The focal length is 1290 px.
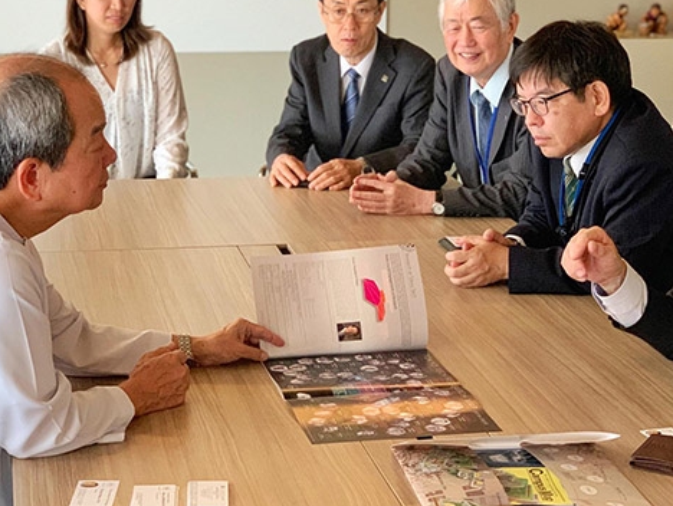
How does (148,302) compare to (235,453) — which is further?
(148,302)

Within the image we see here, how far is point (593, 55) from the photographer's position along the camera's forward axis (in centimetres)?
304

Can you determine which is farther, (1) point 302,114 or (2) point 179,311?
(1) point 302,114

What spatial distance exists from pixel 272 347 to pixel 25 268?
1.98 ft

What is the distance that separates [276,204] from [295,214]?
0.57 ft

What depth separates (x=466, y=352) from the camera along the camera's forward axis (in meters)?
2.58

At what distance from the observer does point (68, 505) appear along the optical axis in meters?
1.87

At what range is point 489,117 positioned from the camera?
4.13 m

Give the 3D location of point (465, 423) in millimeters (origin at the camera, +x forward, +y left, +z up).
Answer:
(2197, -218, -289)

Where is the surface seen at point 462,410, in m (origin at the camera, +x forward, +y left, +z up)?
(2.26, -0.22, -0.27)

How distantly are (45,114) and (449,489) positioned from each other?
90 cm

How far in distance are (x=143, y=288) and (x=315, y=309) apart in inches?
24.8

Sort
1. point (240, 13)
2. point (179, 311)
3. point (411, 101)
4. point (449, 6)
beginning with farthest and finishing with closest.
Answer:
point (240, 13), point (411, 101), point (449, 6), point (179, 311)

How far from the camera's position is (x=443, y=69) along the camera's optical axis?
4.34m

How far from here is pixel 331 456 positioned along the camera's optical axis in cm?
206

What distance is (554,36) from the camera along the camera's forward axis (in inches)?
122

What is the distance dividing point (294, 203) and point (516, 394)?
1.80 meters

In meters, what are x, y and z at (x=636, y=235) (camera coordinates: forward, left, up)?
(3.04, -0.71, 0.04)

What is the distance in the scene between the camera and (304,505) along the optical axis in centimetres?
188

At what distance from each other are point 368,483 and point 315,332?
629mm

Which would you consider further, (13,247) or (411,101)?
(411,101)

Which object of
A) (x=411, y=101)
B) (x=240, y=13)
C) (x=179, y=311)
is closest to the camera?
(x=179, y=311)

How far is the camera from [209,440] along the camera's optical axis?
2120mm
